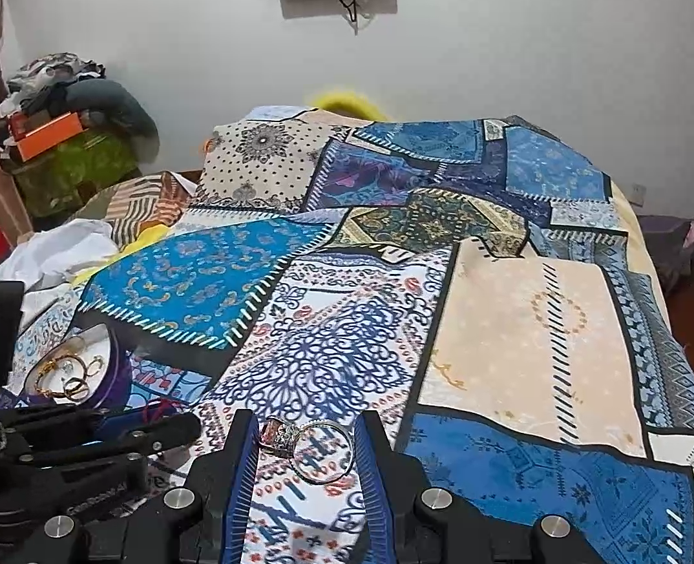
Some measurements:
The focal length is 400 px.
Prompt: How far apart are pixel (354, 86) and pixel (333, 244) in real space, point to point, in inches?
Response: 45.0 inches

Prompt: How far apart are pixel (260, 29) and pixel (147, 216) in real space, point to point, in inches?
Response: 33.9 inches

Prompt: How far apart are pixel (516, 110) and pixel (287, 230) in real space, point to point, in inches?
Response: 47.4 inches

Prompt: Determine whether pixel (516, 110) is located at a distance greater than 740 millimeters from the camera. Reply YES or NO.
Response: YES

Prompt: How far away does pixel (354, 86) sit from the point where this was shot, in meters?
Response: 1.377 meters

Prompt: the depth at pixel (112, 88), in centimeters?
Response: 131.5 centimeters

